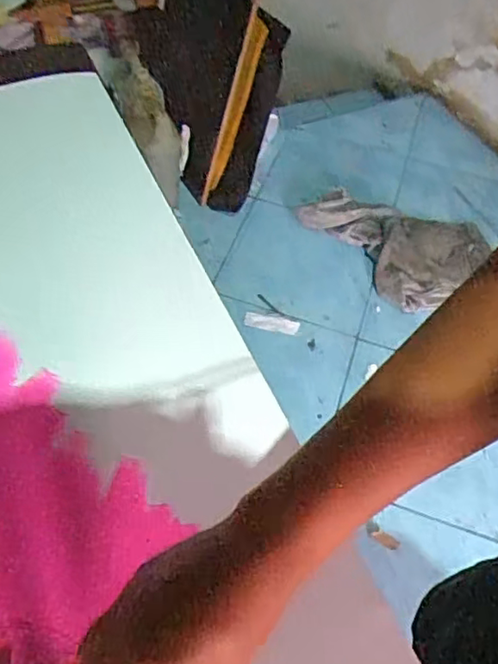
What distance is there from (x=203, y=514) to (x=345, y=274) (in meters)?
1.210

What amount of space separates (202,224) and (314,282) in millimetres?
363

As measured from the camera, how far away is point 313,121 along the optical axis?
6.554 feet

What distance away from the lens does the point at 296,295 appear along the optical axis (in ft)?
5.200

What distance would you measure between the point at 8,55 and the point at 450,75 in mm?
1452

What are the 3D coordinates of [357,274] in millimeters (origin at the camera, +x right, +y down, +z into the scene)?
(282, -150, 1617)

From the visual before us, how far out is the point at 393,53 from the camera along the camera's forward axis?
204.6cm

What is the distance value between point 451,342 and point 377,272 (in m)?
1.324

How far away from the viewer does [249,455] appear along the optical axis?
0.520 meters

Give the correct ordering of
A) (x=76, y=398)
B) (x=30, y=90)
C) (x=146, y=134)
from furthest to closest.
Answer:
(x=146, y=134)
(x=30, y=90)
(x=76, y=398)

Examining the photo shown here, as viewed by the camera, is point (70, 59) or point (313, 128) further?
point (313, 128)

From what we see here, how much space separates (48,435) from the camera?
504mm

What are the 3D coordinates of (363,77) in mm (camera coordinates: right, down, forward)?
(391, -873, 2109)

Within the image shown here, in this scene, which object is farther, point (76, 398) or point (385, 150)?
point (385, 150)

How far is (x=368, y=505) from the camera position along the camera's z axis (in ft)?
1.097

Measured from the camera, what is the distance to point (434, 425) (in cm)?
33.7

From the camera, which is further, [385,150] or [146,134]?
[385,150]

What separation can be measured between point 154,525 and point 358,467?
20.5cm

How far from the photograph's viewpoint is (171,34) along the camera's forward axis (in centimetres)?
183.7

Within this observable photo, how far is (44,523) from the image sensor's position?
472 mm

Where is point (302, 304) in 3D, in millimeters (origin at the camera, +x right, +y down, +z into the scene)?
(137, -69, 1572)

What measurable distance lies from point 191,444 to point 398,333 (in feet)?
3.618

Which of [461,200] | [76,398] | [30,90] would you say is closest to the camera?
[76,398]
